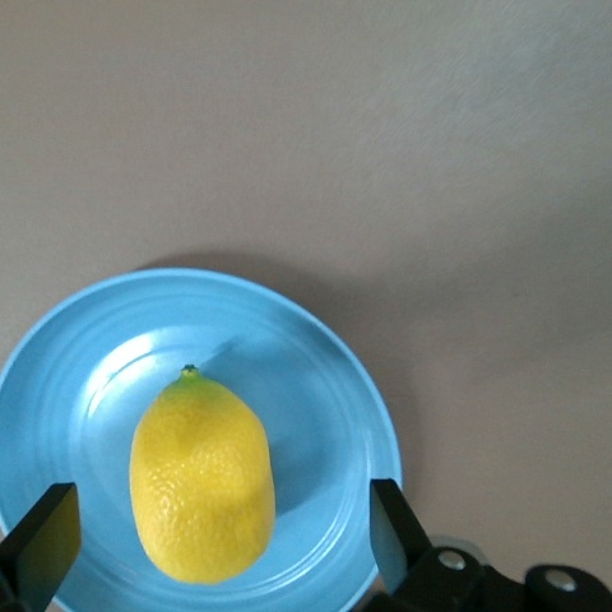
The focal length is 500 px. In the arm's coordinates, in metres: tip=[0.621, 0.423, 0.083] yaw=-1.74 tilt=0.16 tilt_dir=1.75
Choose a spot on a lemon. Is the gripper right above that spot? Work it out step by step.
Lemon: pixel (202, 490)
Spot straight below the gripper: (243, 442)
Offset right in the image ~ -0.013 m
Offset up in the image ~ -0.012 m
Image right, in the arm's axes = (cos(yaw), sin(yaw)) = (cos(-1.74), sin(-1.74)) = (-0.168, -0.986)
Image up, in the arm's axes = (-sin(yaw), cos(yaw)) = (0.986, -0.168)
Move = offset right * image right + offset up * image up = -0.013 * (-0.168, -0.986) + (-0.012) * (0.986, -0.168) = (-0.010, 0.015) m
Target = tip + move = (0.621, 0.423) + (-0.010, 0.015) = (0.611, 0.438) m
Distance to move = sqrt((-0.010)**2 + 0.015**2) = 0.018 m
Lined up (within 0.02 m)? 0.018 < 0.02, so yes
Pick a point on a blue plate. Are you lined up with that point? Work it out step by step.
Blue plate: pixel (80, 379)
Spot straight below the gripper: (243, 442)
Offset right in the image ~ -0.084 m
Offset up in the image ~ 0.013 m
Image right, in the arm's axes = (cos(yaw), sin(yaw)) = (cos(-1.74), sin(-1.74)) = (-0.168, -0.986)
Image up, in the arm's axes = (-sin(yaw), cos(yaw)) = (0.986, -0.168)
Move = offset right * image right + offset up * image up = -0.084 * (-0.168, -0.986) + 0.013 * (0.986, -0.168) = (0.027, 0.081) m
Target = tip + move = (0.621, 0.423) + (0.027, 0.081) = (0.648, 0.504) m
Distance to move = sqrt(0.027**2 + 0.081**2) = 0.085 m
Lined up (within 0.02 m)? 0.085 >= 0.02, so no
